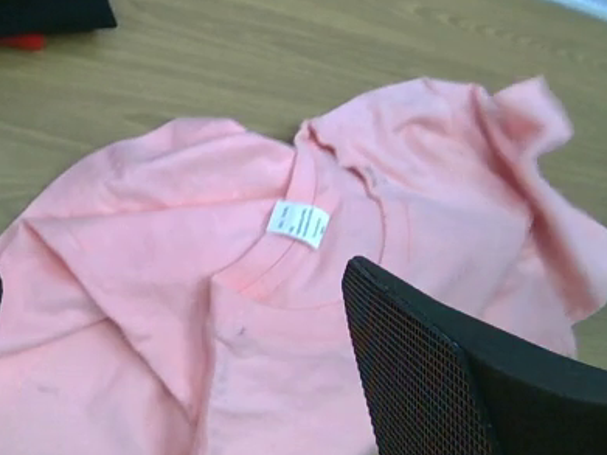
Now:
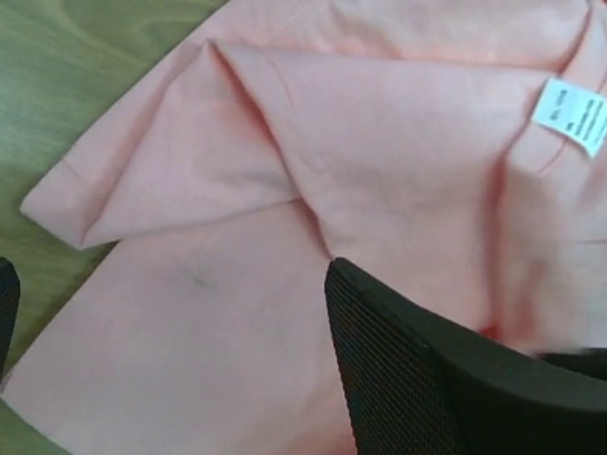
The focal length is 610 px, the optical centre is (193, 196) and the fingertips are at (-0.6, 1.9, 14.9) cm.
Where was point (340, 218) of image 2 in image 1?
[135, 322]
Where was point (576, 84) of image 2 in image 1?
[296, 201]
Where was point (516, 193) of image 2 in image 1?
[261, 282]
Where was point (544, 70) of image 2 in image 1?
[273, 197]
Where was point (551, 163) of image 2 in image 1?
[284, 256]
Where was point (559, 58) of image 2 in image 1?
[281, 187]
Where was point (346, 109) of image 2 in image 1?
[124, 247]
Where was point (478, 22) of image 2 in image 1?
[215, 175]
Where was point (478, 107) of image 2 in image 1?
[224, 229]
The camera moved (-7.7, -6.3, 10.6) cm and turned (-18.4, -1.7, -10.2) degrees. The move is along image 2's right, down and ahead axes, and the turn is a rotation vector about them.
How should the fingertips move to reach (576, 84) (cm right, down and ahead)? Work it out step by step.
Same point in image 1: (296, 201)
Lens distortion: small
With the camera's turn undone = (296, 201) rotated by (18.4, 1.7, 10.2) degrees = (335, 21)
Parallax in x = 335 - 576 = -241 px
Pixels from centre = 335 - 193 = 142 px
Depth = (focal length · move right - pixels from centre · move ahead) / parallax = (610 · (-7.7) - 142 · 10.6) / (-241) = (-4697 - 1505.2) / (-241) = -6202.2 / (-241) = 25.7 cm
Right of the camera ≈ 16.3 cm
Down from the camera ≈ -4.8 cm
Offset = (right, down, depth) - fingertips = (16.3, -4.8, 25.7) - (-0.6, 1.9, 14.9) = (16.9, -6.7, 10.8) cm
If I closed now, would that point be between the fingertips? no
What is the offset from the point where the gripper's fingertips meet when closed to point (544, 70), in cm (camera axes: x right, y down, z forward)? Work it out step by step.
Same point in image 1: (273, 197)
Lens distortion: small
With the camera's turn undone = (273, 197) rotated by (18.4, 1.7, 10.2) degrees = (313, 12)
Parallax in x = 313 - 544 = -231 px
Pixels from centre = 313 - 193 = 120 px
Depth = (focal length · move right - pixels from centre · move ahead) / parallax = (610 · (-7.7) - 120 · 10.6) / (-231) = (-4697 - 1272) / (-231) = -5969 / (-231) = 25.8 cm
Right of the camera ≈ 15.0 cm
Down from the camera ≈ -5.4 cm
Offset = (right, down, depth) - fingertips = (15.0, -5.4, 25.8) - (-0.6, 1.9, 14.9) = (15.6, -7.3, 10.9) cm
If I closed now, would that point be between the fingertips? no
